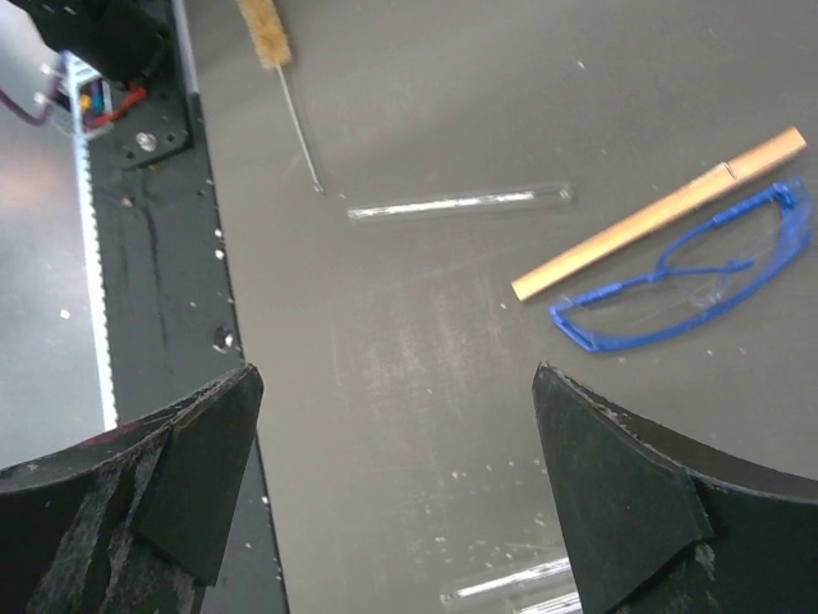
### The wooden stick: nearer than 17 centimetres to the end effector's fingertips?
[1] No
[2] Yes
[1] No

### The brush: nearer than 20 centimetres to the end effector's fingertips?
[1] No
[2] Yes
[1] No

